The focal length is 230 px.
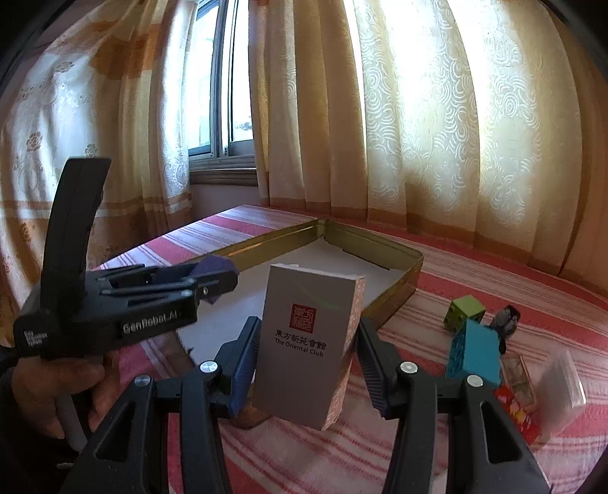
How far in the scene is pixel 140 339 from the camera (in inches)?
3.65

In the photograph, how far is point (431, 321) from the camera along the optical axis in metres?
0.239

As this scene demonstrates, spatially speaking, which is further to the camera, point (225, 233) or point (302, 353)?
point (225, 233)

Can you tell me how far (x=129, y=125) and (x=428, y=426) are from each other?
4.331ft

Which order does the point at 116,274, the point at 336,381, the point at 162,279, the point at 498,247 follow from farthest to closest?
the point at 498,247 > the point at 162,279 > the point at 116,274 > the point at 336,381

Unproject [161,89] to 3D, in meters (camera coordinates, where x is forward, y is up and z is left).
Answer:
(0.581, 0.666, 0.563)

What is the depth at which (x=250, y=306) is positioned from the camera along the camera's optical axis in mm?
263

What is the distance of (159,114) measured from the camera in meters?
0.633

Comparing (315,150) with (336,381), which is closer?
(336,381)

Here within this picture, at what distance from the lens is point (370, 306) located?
0.634 ft

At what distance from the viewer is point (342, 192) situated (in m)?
0.524

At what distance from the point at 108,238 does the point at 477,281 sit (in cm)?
133.0

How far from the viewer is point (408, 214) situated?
1.591ft

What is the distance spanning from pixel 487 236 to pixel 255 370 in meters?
0.512

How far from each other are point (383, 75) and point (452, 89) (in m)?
0.139

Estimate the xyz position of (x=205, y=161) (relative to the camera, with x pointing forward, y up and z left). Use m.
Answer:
(0.868, 0.431, 0.437)

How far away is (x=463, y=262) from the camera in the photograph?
1.199 ft

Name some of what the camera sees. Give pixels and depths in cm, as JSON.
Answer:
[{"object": "tall grey box", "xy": [308, 350], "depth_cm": 9.3}]
